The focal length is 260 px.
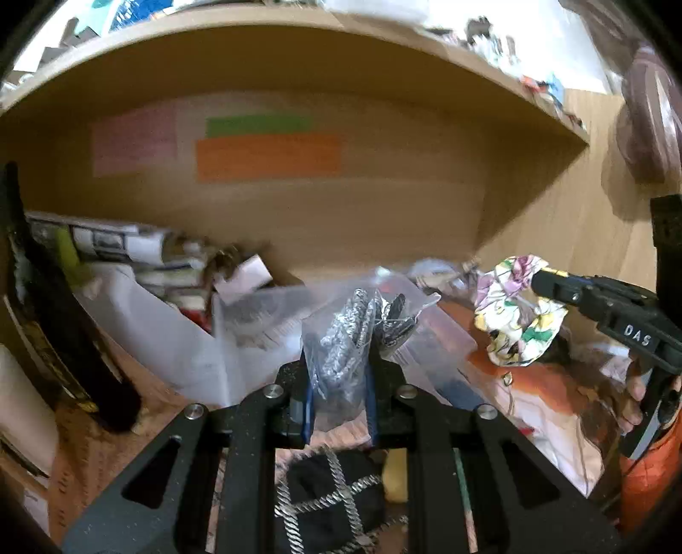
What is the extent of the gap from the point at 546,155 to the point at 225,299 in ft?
1.77

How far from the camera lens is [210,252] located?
0.31 m

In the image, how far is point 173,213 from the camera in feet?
1.01

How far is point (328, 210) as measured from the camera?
1.267 feet

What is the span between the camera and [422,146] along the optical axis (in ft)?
1.24

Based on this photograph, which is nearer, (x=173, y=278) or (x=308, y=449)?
(x=308, y=449)

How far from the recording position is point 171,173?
0.28 metres

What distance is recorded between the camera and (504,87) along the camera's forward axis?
150 millimetres

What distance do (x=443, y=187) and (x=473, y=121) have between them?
148 millimetres

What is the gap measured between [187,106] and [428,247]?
469 millimetres

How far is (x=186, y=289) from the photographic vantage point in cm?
25.3

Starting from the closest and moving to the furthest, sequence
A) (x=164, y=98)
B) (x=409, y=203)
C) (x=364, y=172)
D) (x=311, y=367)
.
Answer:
(x=311, y=367)
(x=164, y=98)
(x=364, y=172)
(x=409, y=203)

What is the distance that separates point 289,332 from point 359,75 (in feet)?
1.04

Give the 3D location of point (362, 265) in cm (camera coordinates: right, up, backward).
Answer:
(3.7, 1.7, -45.2)

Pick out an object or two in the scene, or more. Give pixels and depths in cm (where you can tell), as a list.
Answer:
- clear bag [341, 353]
- wooden shelf [299, 221]: 37.9 cm

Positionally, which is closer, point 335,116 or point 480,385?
point 480,385

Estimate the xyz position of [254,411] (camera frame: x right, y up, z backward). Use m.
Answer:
(-0.026, -0.041, -0.068)

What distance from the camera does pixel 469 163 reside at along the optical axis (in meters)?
0.42
